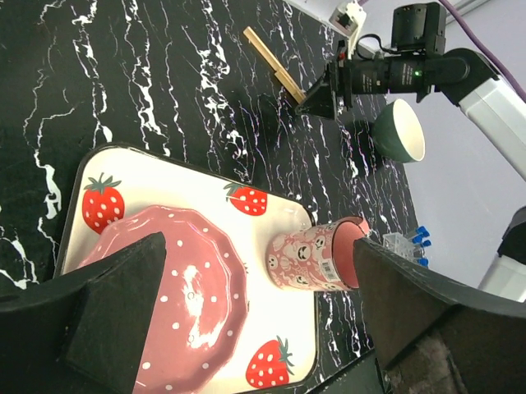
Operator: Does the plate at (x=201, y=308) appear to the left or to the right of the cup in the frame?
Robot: left
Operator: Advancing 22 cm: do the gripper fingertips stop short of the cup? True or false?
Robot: false
